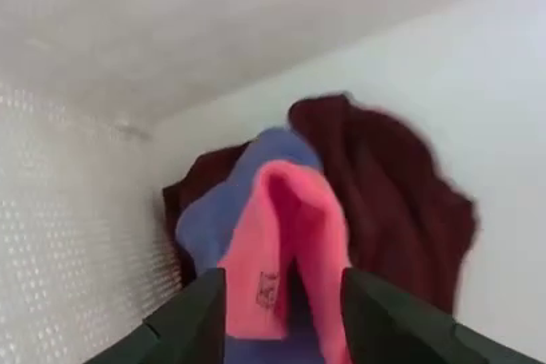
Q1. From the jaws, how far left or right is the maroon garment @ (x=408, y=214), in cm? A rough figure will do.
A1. Should be 7 cm right.

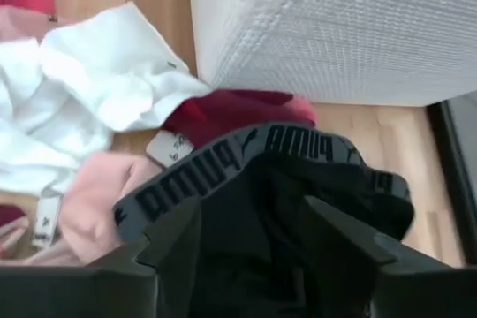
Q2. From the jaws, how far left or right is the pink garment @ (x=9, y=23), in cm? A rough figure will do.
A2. Should be 17 cm left.

